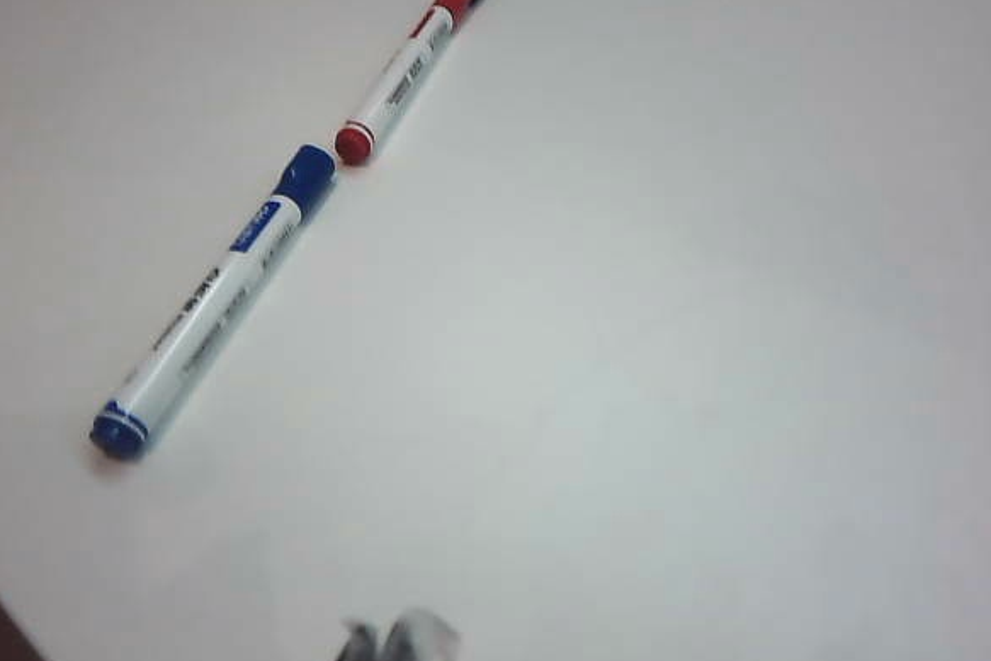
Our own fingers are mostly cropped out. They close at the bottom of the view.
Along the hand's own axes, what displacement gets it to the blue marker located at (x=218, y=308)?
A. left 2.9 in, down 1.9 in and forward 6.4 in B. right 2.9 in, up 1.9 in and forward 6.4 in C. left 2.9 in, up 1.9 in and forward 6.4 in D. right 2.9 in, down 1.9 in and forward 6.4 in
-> A. left 2.9 in, down 1.9 in and forward 6.4 in
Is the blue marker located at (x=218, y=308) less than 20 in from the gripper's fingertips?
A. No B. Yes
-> B. Yes
